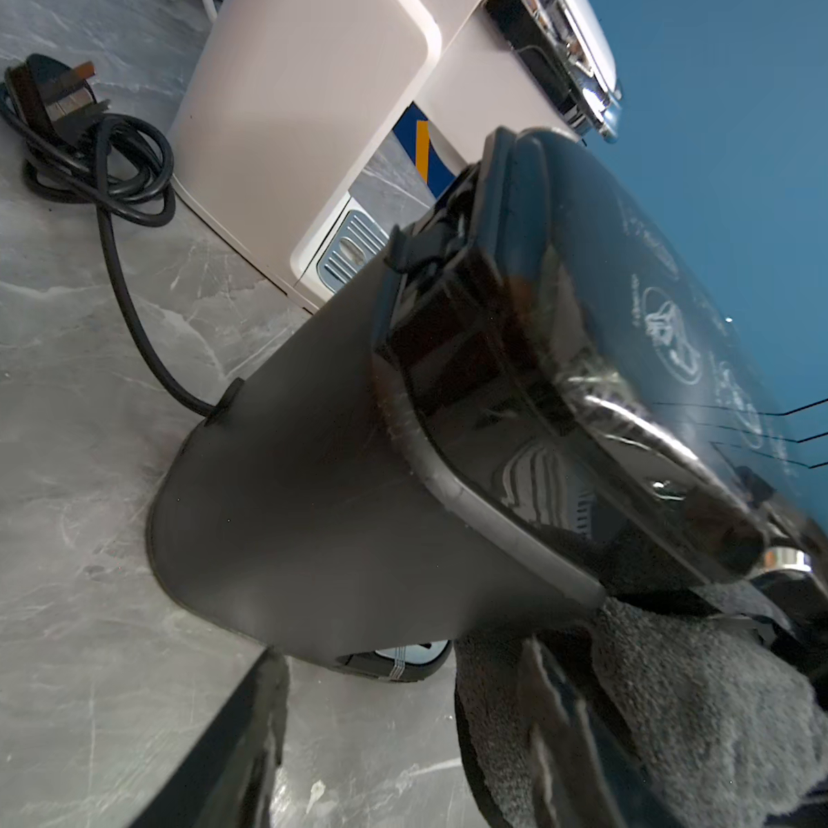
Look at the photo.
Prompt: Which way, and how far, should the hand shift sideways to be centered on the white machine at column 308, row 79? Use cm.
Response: It's 5.4 cm to the left.

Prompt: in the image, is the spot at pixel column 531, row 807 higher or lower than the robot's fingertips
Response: The spot at pixel column 531, row 807 is lower in the image.

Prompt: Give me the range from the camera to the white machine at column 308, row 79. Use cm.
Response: It's about 25.5 cm away.

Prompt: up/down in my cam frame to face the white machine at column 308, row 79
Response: Up, in the image.

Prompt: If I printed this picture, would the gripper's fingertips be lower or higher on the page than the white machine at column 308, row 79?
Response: The gripper's fingertips are lower in the picture.

